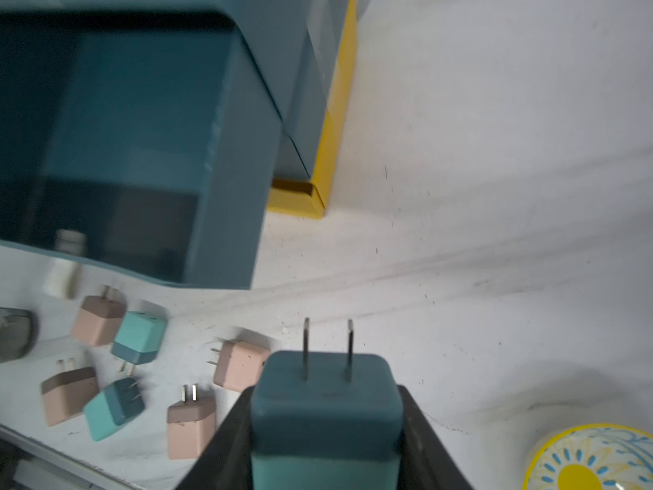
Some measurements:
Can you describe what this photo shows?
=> A view from above shows a pale, marbled surface with small pink and teal plugs scattered on the left. A dark blue-grey open container sits at the upper left beside something with a yellow edge, and a round yellow and white patterned object is at the lower right. A teal plug is held close to the camera at the bottom.
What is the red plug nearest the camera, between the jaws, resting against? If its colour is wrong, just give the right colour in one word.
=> Teal
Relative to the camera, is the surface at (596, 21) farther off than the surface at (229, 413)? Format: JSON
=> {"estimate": true}
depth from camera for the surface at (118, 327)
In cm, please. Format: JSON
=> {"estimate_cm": 33.1}
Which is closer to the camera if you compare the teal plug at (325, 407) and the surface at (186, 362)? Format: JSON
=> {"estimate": "teal plug at (325, 407)"}
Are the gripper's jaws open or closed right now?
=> The gripper is closed around a teal plug.
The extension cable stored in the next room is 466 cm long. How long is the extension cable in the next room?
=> 466 cm
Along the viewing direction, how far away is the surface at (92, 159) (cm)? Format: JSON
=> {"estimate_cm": 19.5}
